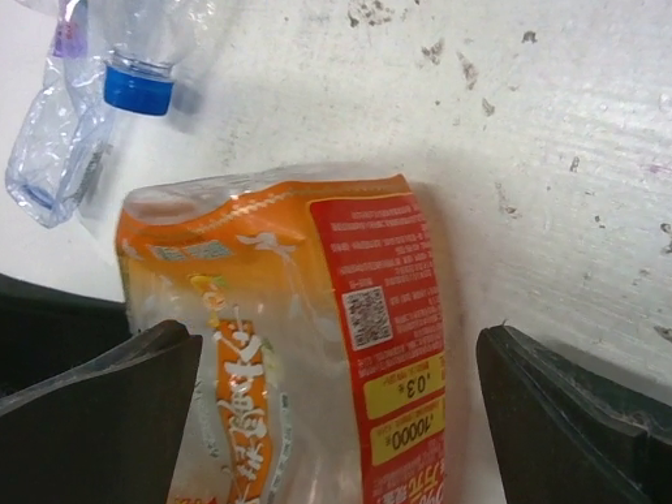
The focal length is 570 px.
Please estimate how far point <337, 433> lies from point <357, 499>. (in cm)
around 1.8 cm

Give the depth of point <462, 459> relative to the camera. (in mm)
around 172 mm

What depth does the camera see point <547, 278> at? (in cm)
around 15.7 cm

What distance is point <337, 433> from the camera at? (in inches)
around 5.8 in

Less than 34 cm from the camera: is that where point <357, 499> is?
yes

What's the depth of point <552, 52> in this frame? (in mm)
around 158 mm

